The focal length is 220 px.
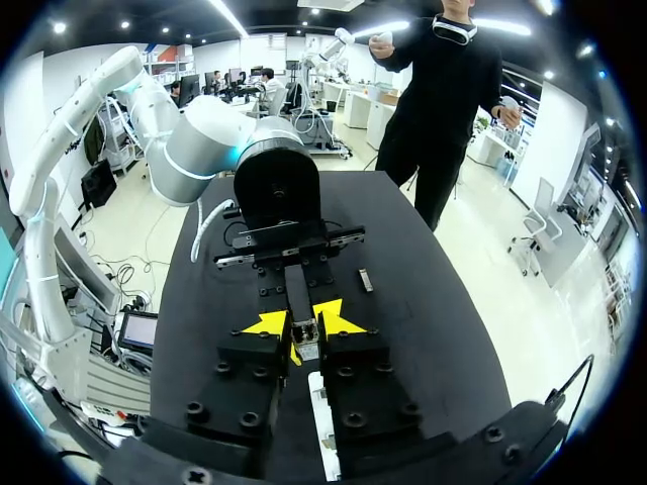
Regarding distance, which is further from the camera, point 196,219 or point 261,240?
point 196,219

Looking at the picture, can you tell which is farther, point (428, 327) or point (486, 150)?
point (486, 150)

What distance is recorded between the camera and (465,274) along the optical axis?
1367mm

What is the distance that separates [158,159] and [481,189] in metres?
3.561

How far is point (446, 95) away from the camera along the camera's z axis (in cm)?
61.1

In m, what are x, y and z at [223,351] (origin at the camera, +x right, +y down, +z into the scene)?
(-0.035, 0.045, 0.070)

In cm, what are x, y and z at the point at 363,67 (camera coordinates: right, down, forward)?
(132.8, -436.8, 411.7)

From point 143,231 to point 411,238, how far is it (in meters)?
2.083

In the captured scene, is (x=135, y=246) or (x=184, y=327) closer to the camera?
(x=184, y=327)

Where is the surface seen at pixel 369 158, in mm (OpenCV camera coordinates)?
(768, -1045, 2656)

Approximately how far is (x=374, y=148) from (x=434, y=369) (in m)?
3.187

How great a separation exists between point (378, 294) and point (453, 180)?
0.866m

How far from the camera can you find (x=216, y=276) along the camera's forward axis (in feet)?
1.348

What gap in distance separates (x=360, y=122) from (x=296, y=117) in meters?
1.903

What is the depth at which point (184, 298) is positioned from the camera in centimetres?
36.5

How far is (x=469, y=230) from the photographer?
5.693ft

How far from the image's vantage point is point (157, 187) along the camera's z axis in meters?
0.271

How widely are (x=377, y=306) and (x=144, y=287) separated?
1544mm

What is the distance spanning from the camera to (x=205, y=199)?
1.944 feet

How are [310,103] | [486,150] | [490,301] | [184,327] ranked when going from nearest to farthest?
[184,327], [490,301], [310,103], [486,150]

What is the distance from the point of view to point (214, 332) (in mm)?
325

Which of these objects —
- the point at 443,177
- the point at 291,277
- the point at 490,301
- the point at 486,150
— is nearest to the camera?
the point at 291,277

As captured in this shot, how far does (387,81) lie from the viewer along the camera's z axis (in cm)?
407.6
